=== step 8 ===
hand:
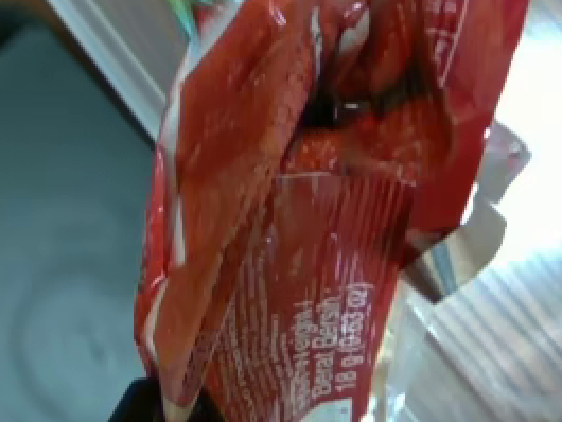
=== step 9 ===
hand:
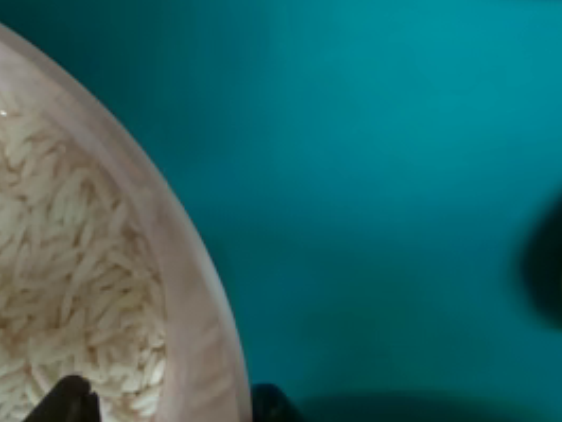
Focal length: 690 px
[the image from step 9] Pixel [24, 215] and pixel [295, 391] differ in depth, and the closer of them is pixel [24, 215].
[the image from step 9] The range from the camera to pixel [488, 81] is 0.126 m.
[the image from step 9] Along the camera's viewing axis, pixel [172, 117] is 0.120 m out.
